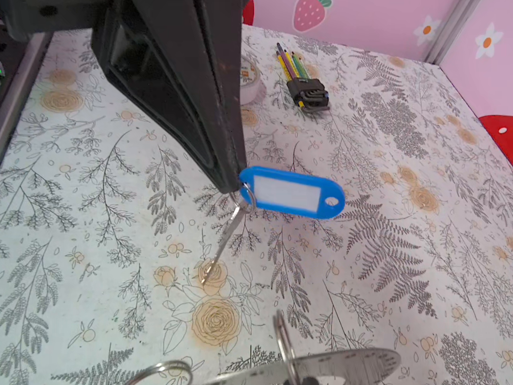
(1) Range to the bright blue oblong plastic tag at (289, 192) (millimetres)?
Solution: ~141 millimetres.
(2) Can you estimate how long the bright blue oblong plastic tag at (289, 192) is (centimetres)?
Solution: ~4.3 centimetres.
